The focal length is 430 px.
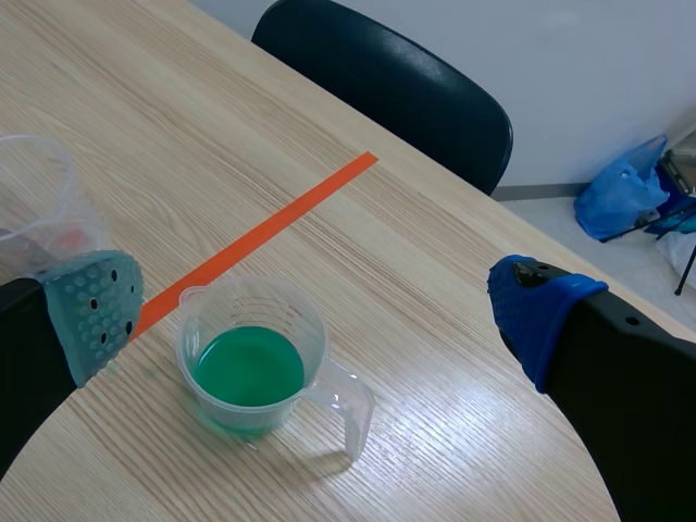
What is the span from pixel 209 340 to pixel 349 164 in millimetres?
295

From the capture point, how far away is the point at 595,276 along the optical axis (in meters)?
0.510

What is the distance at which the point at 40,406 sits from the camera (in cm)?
8.3

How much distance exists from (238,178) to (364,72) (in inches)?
10.90

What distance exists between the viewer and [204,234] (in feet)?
1.347

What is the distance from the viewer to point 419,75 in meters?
0.594

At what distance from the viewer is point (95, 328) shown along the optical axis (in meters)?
0.093

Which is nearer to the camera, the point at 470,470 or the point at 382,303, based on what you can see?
the point at 470,470

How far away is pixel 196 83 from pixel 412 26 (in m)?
0.663

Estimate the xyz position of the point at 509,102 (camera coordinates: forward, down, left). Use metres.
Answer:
(1.307, -0.482, -0.479)

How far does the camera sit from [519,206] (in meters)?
1.780

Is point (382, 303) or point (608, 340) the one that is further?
point (382, 303)

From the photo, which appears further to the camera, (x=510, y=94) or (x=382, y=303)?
(x=510, y=94)

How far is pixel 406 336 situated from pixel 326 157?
9.81 inches

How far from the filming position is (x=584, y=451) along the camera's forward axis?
0.370 metres

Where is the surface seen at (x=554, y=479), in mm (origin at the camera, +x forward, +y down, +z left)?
(350, 183, -166)

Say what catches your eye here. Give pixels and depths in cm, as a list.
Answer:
- wooden table [456, 434]: 35.2 cm

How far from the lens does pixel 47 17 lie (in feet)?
1.807
